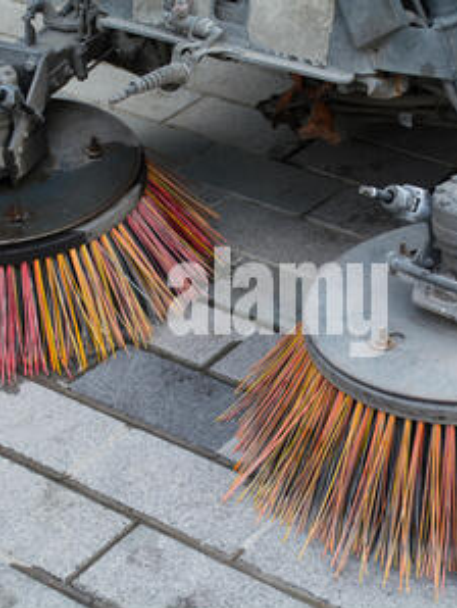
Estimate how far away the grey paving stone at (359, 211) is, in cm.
356.6
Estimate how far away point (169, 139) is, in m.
3.93
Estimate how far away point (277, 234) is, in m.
3.51
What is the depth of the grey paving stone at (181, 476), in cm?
275.0
